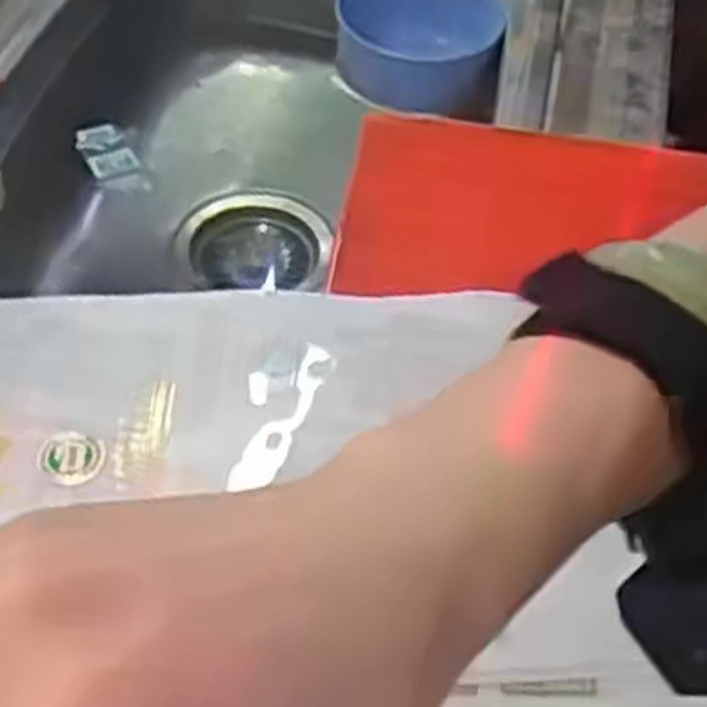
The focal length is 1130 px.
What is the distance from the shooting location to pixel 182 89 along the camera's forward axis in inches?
31.32

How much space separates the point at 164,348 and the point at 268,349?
46 mm

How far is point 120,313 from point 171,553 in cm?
33.2

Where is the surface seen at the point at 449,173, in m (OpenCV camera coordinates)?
(0.051, -0.094, 0.592)

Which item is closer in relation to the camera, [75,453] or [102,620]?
[102,620]

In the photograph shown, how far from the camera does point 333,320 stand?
1.697ft

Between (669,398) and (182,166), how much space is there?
22.05 inches

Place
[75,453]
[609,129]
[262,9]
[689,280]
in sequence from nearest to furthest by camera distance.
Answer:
1. [689,280]
2. [75,453]
3. [609,129]
4. [262,9]

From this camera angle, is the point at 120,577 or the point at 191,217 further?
the point at 191,217

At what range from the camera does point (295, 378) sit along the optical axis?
0.488m

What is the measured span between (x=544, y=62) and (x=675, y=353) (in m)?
0.503

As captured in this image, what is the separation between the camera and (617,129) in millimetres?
662

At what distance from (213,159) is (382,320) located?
1.005ft

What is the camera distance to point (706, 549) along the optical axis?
0.271 m

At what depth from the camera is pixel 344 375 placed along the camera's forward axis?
49.1cm

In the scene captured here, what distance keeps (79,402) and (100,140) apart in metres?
0.263

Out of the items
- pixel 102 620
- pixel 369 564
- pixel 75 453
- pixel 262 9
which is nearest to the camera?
pixel 102 620

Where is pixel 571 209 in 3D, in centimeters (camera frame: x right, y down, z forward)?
(11.1, -7.3, 57.0)

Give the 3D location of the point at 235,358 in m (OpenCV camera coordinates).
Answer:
(-0.051, 0.002, 0.499)

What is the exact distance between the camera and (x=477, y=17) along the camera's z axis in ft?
2.572

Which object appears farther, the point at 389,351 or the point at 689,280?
the point at 389,351

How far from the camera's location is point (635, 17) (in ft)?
2.430

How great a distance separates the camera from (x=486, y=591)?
0.228 meters
